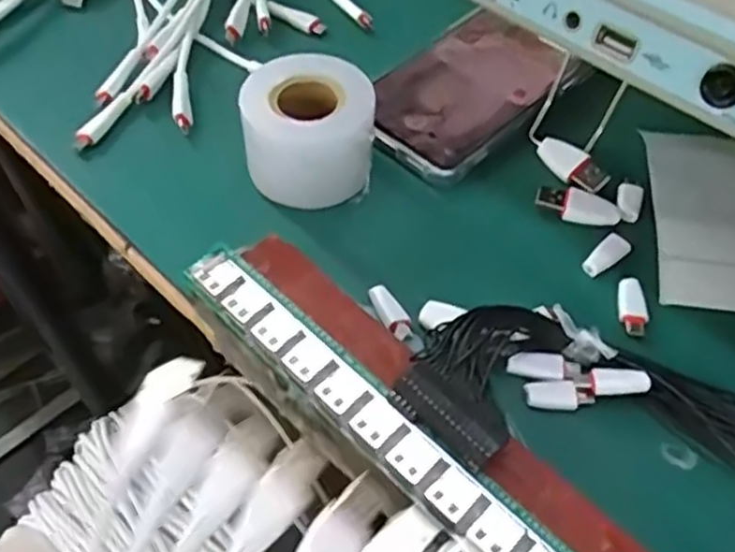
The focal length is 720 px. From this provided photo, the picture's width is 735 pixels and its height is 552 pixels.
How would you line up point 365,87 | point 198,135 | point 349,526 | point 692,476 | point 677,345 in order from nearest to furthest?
point 349,526
point 692,476
point 677,345
point 365,87
point 198,135

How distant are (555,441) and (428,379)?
59mm

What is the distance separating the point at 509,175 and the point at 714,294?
10.3cm

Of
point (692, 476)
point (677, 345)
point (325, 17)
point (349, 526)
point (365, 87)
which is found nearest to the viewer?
point (349, 526)

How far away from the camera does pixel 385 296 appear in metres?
0.29

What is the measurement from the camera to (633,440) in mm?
264

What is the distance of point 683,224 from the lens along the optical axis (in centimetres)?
31.9

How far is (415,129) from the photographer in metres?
0.35

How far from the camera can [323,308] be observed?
279mm

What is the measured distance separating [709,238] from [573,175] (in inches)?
2.54

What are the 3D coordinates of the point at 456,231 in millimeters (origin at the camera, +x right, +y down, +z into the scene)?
(40, -20, 323)

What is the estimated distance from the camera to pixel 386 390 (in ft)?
0.82

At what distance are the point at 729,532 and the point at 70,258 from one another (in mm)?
1243

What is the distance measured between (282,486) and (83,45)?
0.930 feet

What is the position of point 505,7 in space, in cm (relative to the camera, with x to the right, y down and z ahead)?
(5.2, -10.1, 27.1)

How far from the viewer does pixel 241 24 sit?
407 mm

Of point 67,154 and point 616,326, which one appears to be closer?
point 616,326

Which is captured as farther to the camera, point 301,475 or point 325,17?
point 325,17

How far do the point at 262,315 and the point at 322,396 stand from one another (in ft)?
0.13

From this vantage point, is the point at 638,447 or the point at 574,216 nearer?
the point at 638,447

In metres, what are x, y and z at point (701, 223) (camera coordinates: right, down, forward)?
(0.148, -0.023, 0.319)

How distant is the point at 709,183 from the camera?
1.095 ft

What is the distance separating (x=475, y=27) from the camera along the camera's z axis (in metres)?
0.40
